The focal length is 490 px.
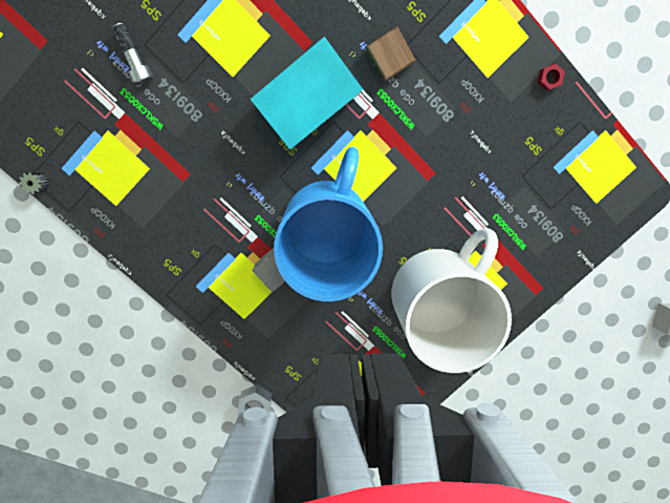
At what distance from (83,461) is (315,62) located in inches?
18.97

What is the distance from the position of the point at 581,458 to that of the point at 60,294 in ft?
1.932

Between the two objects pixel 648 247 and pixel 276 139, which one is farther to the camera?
pixel 648 247

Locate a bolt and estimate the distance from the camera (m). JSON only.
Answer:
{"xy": [132, 56], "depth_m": 0.423}

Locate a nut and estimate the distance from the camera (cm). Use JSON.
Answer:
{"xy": [254, 395], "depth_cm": 50.1}

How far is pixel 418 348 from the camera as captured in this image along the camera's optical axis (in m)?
0.440

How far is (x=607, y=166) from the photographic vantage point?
473 millimetres

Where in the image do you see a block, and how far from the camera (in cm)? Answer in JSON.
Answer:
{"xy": [307, 93], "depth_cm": 40.7}

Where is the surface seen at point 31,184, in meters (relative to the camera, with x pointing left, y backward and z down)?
(0.281, -0.453, -0.062)

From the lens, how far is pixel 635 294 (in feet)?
1.667

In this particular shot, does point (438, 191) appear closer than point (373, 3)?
No

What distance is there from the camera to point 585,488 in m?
0.563

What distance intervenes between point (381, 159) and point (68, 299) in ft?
1.116

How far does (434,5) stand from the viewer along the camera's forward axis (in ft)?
1.425

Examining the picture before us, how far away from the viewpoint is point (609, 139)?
467 mm

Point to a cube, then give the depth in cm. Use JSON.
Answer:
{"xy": [268, 271], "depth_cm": 45.8}

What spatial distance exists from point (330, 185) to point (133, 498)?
5.304ft

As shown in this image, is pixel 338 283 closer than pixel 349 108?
Yes

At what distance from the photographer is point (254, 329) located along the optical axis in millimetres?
502

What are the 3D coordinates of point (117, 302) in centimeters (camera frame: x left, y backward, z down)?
(21.9, -49.3, 5.2)

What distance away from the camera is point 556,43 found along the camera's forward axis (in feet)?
1.468

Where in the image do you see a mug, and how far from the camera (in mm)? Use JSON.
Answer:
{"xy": [328, 238], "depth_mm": 477}
